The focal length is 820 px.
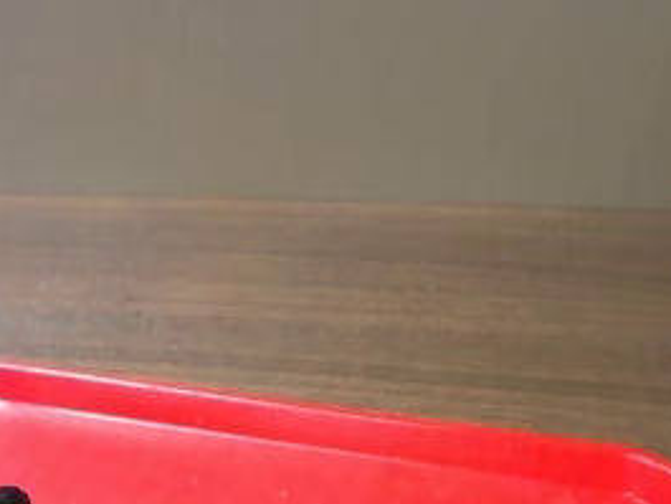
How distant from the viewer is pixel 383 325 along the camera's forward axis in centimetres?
48.5

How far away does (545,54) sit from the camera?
0.562m

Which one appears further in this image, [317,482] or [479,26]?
[479,26]

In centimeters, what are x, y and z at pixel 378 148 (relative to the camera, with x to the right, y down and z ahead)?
(3.5, -8.0, 62.9)

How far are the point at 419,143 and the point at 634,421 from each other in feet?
0.976

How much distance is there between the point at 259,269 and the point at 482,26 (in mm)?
229

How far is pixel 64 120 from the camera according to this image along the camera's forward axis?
0.691 meters

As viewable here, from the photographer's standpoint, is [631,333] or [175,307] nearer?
[631,333]

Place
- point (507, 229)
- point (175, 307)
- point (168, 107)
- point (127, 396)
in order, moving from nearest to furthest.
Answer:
point (127, 396) < point (175, 307) < point (507, 229) < point (168, 107)

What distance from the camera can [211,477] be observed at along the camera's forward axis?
38.1 cm

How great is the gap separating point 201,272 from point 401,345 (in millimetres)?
169

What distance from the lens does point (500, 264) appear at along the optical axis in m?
0.538

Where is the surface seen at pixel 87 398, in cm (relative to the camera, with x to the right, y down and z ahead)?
(-12.4, 7.4, 43.6)

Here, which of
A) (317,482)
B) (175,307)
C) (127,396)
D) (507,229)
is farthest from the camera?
(507,229)

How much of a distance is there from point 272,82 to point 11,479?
1.123 feet

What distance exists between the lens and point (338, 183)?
25.68 inches

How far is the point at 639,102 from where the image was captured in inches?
22.01

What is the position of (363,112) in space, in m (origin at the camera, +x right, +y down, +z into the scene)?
(0.023, -0.105, 0.619)

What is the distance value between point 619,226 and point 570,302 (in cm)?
11.6

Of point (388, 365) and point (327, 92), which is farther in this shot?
point (327, 92)

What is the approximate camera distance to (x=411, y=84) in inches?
23.57

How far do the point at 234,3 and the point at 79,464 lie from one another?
1.150 ft

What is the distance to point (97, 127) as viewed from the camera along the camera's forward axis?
68.7 centimetres
